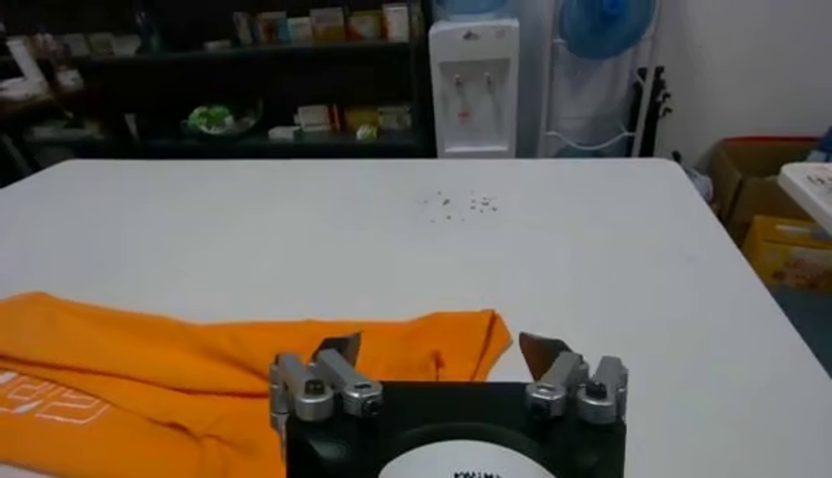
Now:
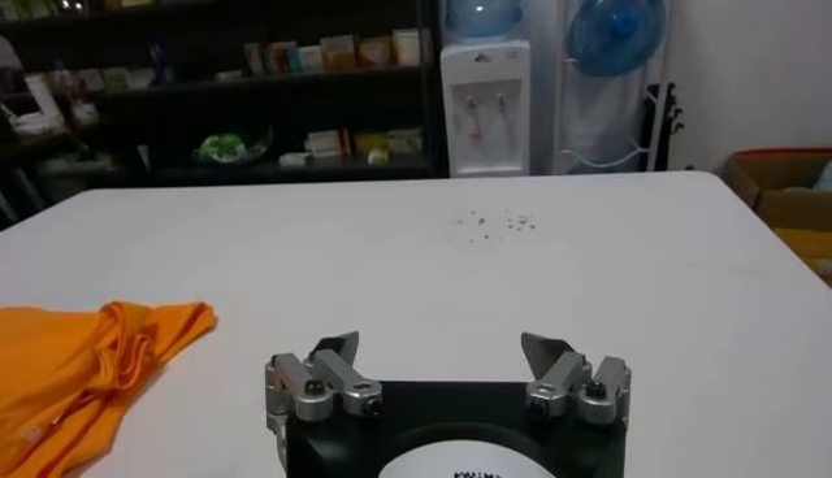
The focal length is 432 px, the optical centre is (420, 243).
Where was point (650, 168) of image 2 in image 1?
[635, 152]
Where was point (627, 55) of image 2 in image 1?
[614, 37]
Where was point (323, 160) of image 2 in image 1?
[312, 134]
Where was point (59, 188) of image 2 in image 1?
[46, 156]
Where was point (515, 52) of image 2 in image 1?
[504, 31]
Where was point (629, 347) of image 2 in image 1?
[565, 324]
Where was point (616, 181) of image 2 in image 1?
[582, 166]
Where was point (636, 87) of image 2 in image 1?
[626, 70]
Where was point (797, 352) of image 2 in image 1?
[714, 332]
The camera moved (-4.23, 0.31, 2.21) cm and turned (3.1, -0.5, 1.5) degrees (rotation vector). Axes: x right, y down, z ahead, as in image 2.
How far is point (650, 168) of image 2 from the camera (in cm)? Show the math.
In image 1: (635, 152)
Lens distortion: small
With the camera's turn undone = (635, 152) rotated by (-3.1, 0.5, -1.5) degrees = (635, 170)
Disparity in x = 635 - 650 = -15 px
Pixels from centre = 635 - 420 = 215 px
Depth = (focal length * move right - pixels from centre * move ahead) / disparity = (432 * (-4.23) - 215 * 2.21) / (-15) = (-1827.36 - 475.15) / (-15) = -2302.51 / (-15) = 153.5 cm
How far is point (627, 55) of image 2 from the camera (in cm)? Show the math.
In image 1: (614, 37)
Lens distortion: small
With the camera's turn undone = (614, 37) rotated by (-3.1, 0.5, -1.5) degrees = (609, 59)
Disparity in x = 609 - 627 = -18 px
Pixels from centre = 609 - 420 = 189 px
Depth = (focal length * move right - pixels from centre * move ahead) / disparity = (432 * (-4.23) - 189 * 2.21) / (-18) = (-1827.36 - 417.69) / (-18) = -2245.05 / (-18) = 124.7 cm
